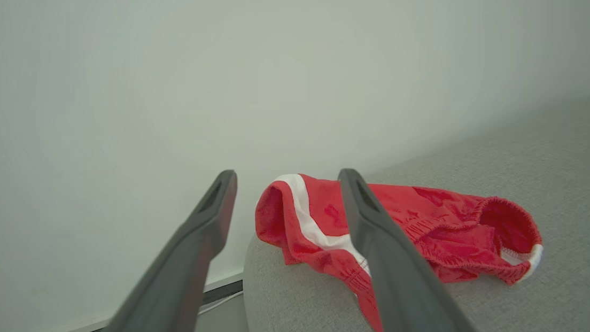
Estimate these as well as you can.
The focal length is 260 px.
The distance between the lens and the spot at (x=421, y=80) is 0.446 m.
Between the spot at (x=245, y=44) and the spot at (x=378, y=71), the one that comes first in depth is the spot at (x=245, y=44).
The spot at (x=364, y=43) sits 0.400 m from the camera.
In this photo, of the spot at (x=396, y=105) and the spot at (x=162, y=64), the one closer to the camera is the spot at (x=162, y=64).
